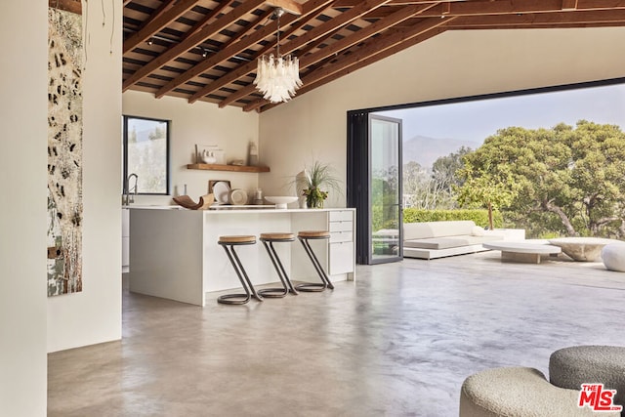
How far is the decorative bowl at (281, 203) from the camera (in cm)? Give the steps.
Edge pixels: (264, 198), (298, 198)
True size ≈ 37.2 cm
Size in pixels = 298 - 264 = 34 px
Focal length ≈ 530 px
Depth = focal length · true size / size in pixels = 530 · 37.2 / 34 = 579.9 cm
